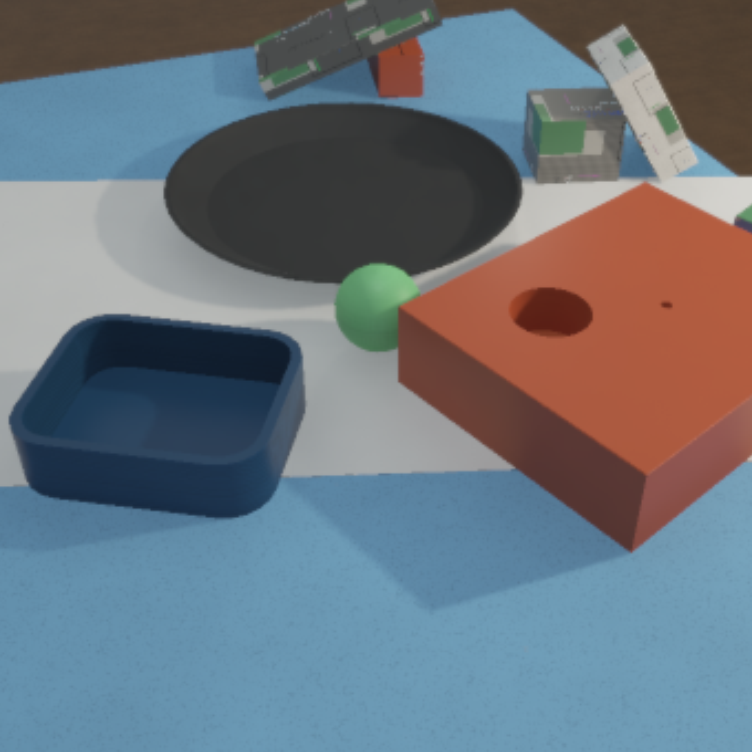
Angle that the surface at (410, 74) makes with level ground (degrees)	90
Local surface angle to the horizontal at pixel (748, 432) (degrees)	90
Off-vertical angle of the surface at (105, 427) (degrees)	90
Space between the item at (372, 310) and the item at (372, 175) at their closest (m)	0.01
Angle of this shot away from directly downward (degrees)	50
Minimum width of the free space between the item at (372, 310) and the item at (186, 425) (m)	0.03
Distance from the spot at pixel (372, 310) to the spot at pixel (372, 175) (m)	0.18
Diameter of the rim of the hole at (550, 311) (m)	0.04
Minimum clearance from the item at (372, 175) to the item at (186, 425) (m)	0.06
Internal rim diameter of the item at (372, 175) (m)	0.20
